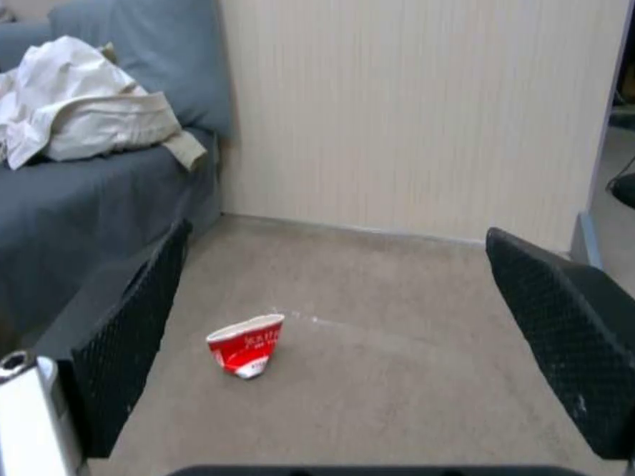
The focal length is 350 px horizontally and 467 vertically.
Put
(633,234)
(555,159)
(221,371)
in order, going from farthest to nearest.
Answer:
(633,234), (555,159), (221,371)

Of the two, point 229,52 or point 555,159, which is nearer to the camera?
point 555,159

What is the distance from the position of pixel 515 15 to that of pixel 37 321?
122.8 cm

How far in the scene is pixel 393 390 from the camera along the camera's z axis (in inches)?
26.43

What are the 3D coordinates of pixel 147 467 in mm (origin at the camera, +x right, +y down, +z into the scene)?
(-283, 287, 575)

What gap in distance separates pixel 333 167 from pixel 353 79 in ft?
0.715

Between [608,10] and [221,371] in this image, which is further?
[608,10]

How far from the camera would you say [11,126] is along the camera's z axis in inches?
34.08

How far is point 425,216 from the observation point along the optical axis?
44.54 inches

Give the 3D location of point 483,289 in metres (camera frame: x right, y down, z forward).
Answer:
(0.435, 0.101, 0.920)

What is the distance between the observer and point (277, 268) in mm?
1047

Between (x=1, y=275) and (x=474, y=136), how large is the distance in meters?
1.130

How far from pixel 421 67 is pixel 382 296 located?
0.508 metres

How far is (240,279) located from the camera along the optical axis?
1005 mm

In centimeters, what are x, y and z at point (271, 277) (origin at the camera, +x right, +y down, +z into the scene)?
(-13.2, 8.6, 100.6)

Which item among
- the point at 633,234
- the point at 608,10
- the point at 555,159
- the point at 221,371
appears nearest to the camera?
the point at 221,371

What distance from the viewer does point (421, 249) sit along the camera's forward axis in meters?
1.097

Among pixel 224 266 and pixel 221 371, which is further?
pixel 224 266

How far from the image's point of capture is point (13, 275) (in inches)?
24.74

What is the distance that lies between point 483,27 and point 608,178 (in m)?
1.017

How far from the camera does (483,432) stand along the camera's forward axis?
59.4 centimetres

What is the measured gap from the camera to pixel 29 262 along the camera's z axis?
25.71 inches

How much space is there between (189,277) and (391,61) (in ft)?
2.481
